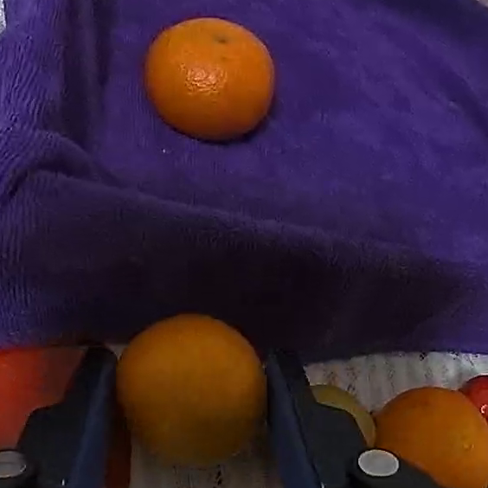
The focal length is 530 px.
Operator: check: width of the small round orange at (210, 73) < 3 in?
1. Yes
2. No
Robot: 1
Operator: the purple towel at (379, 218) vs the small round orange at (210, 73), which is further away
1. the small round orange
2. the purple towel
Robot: 2
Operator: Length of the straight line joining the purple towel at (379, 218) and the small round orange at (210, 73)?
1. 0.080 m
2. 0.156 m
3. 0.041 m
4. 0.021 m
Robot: 1
